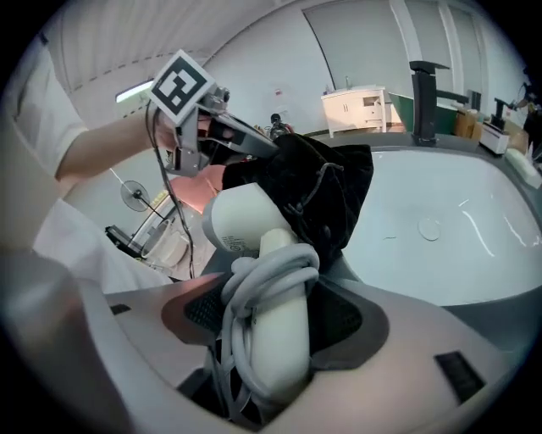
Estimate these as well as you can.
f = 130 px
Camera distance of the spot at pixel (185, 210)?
2.58m from the camera.
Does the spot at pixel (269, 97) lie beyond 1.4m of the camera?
Yes
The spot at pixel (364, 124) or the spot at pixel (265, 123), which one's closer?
That would be the spot at pixel (364, 124).
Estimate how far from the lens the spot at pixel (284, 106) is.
2.21m.
